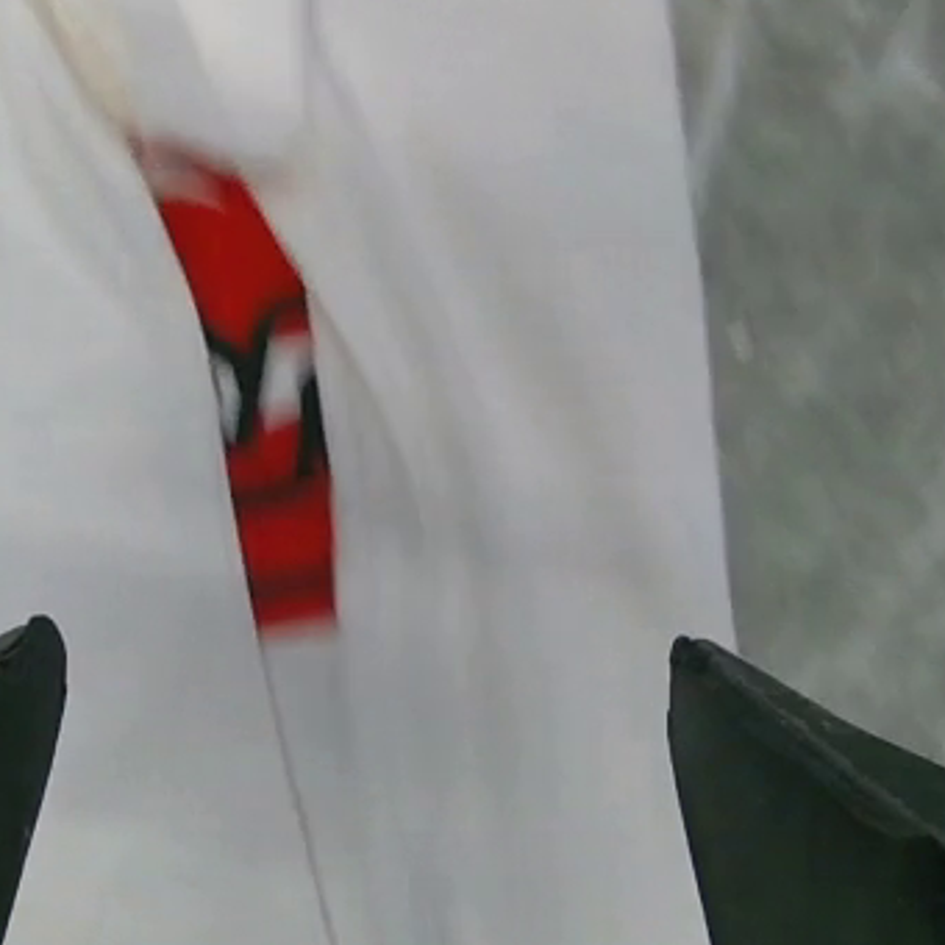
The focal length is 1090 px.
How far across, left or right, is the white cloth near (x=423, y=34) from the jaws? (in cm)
Right by 0.8 centimeters
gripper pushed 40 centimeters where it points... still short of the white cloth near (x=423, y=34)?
No
